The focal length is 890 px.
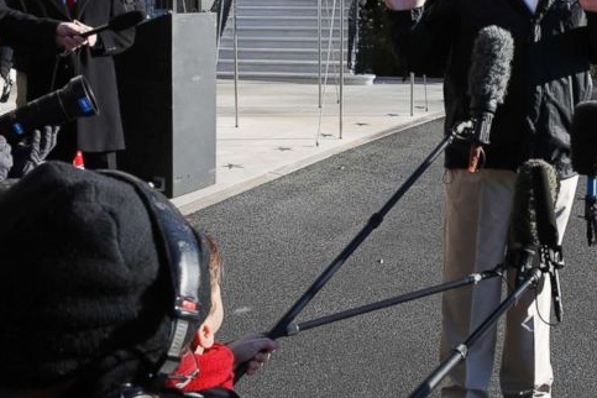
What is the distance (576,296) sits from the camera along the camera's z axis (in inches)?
213

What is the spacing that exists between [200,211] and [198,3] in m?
17.7

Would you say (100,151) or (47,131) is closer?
(47,131)

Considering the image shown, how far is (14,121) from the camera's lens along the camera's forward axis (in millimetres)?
3044

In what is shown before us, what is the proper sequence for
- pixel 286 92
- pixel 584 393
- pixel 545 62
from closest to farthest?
pixel 545 62, pixel 584 393, pixel 286 92

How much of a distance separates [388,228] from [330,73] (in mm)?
10984

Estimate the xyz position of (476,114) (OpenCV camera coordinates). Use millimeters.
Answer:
(614, -292, 3055)

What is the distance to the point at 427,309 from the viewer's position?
5.19 m

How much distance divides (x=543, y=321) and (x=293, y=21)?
55.2 ft

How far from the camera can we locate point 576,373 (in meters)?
4.32

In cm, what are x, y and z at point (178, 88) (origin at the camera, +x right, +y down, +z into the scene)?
(-100, -93, 745)

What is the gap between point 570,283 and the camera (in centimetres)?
564

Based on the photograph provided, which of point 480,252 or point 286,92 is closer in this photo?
point 480,252

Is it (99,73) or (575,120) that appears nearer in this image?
(575,120)

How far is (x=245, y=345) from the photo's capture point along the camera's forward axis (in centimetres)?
240

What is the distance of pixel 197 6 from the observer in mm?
24291

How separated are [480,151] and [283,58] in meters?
15.6

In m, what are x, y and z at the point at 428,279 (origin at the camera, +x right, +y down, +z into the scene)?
(0.85, 0.52, 5.87)

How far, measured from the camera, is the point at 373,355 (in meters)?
4.57

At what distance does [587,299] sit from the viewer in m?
5.36

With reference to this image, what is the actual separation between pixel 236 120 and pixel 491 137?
318 inches

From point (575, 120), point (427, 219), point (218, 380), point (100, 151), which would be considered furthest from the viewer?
point (427, 219)

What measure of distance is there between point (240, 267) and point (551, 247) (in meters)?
3.80
